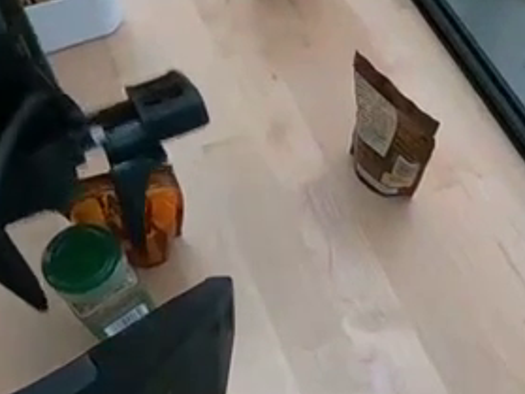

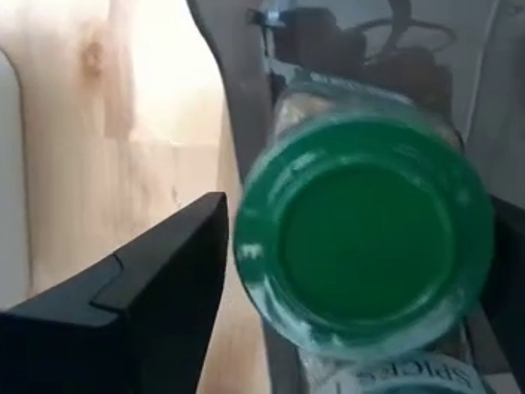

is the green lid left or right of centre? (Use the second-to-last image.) Left
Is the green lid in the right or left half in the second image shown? Right
